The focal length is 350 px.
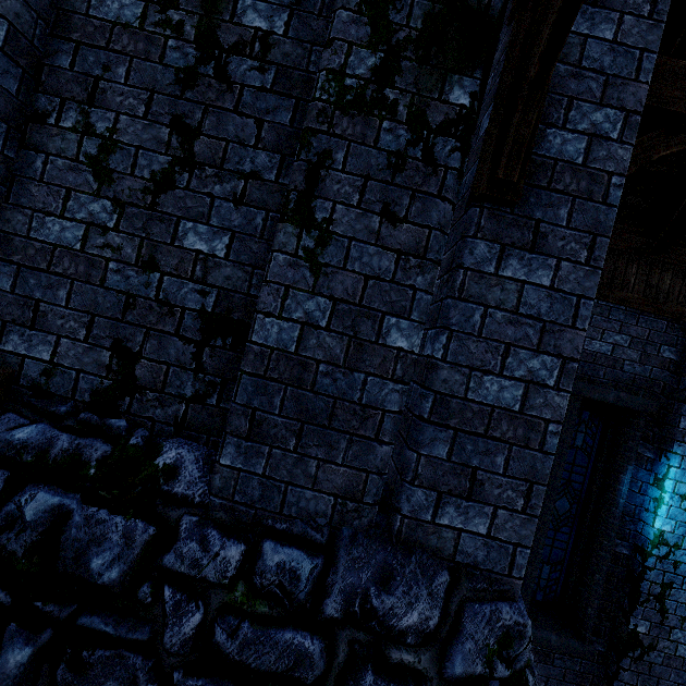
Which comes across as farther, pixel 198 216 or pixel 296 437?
pixel 198 216

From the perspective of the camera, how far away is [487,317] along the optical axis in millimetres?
2031

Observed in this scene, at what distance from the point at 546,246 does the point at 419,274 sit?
75 centimetres

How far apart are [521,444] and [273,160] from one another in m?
2.37

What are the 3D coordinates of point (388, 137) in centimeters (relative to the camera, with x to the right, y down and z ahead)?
(27, -120, 204)

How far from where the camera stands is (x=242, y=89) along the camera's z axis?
234cm

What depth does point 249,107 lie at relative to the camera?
234 cm

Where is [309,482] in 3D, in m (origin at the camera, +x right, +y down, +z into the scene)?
(-0.19, 0.81, 2.03)

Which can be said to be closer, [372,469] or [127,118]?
[372,469]

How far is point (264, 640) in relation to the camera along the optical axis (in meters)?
1.74

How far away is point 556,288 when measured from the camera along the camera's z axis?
203cm

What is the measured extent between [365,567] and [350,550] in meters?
0.12

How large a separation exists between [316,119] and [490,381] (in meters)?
1.84

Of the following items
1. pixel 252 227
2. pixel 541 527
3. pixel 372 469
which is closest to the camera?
pixel 372 469

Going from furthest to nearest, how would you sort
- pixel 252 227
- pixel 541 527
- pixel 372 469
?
pixel 541 527, pixel 252 227, pixel 372 469

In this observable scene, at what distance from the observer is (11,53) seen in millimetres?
2168

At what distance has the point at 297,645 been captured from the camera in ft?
5.72

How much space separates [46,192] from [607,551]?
7.73 meters

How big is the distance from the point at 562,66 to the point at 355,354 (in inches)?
81.6

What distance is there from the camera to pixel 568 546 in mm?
5637

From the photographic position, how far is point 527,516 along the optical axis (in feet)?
6.63

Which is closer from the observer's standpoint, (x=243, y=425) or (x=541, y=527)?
(x=243, y=425)

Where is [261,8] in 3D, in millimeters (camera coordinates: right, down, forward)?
(-544, -2250, 2339)
